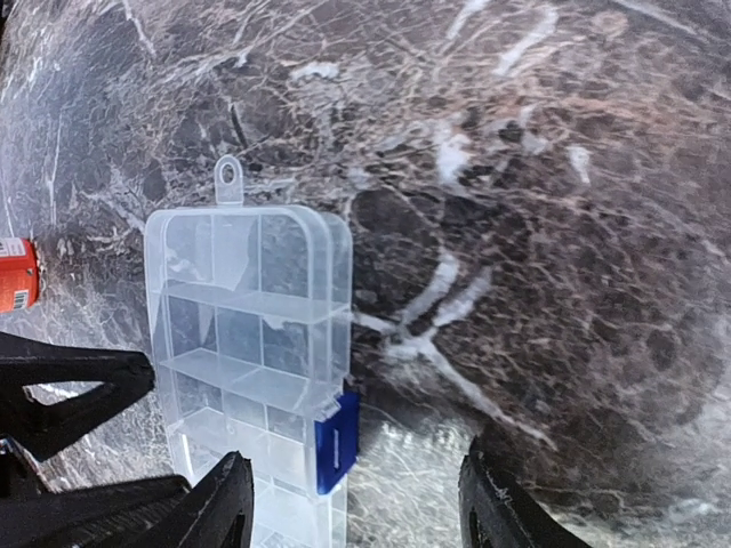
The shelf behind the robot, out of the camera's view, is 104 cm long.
[request] depth from camera for point (508,468)
Report lengths in millimeters. Digits only.
[reply] 92
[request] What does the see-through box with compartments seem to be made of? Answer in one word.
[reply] Plastic
[request] closer one? the blue latch at (335,440) / point (94,192)
[reply] blue latch at (335,440)
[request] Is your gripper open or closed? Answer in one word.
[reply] Open
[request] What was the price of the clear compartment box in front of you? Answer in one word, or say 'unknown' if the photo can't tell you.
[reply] Unknown
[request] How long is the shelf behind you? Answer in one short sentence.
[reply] The shelf behind me is 104 cm long.
[request] Does point (321,206) sit beyond the 50 mm mark from the camera? Reply YES or NO.
[reply] YES
